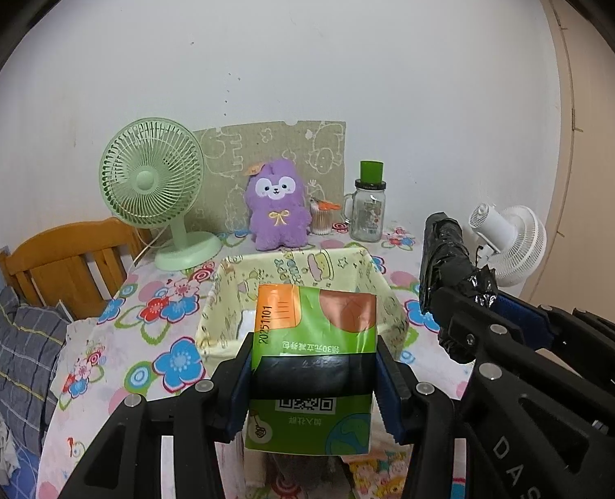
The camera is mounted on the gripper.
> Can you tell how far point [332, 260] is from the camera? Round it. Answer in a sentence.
It's roughly 34 centimeters from the lens.
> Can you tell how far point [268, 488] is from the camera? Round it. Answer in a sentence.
It's roughly 15 centimeters from the lens.
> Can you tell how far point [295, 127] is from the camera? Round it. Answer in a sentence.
It's roughly 58 centimeters from the lens.
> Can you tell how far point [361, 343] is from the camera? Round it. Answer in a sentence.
It's roughly 10 centimeters from the lens.
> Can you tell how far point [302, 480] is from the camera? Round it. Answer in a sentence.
It's roughly 14 centimeters from the lens.
